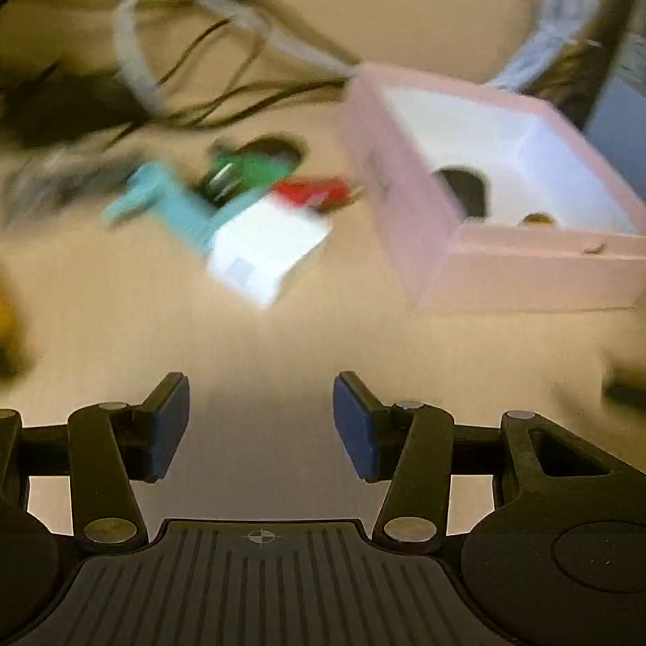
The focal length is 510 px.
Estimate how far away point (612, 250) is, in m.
0.270
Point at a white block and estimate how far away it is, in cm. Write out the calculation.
Position in the image: (263, 244)
Edges: (229, 286), (293, 207)
Apparent size = √((293 - 229)² + (286 - 207)²) = 102 px
Real size ≈ 5.9 cm
Depth = focal length × real size / apparent size = 510 × 5.9 / 102 = 29.5 cm
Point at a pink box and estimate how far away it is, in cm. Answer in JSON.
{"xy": [436, 262], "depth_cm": 25.8}
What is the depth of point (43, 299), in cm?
24.2
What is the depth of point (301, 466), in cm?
20.1
